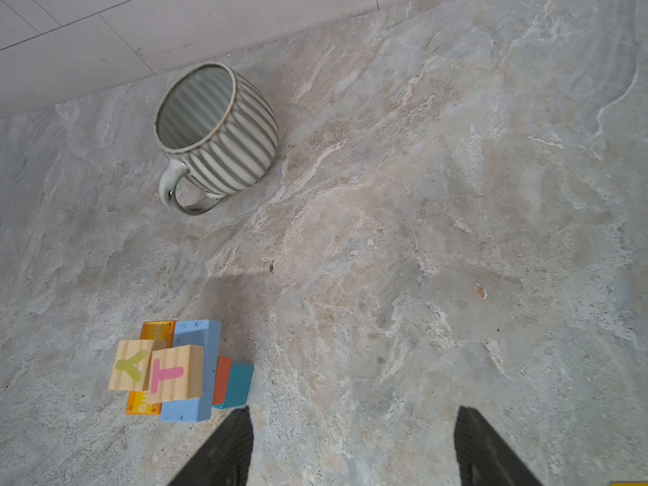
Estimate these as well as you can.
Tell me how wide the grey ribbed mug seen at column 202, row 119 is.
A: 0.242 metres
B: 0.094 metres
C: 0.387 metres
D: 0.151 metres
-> B: 0.094 metres
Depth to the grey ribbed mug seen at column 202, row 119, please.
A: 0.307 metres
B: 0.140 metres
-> A: 0.307 metres
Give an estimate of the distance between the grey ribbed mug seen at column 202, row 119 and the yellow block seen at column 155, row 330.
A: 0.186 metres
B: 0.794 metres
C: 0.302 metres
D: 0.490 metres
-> A: 0.186 metres
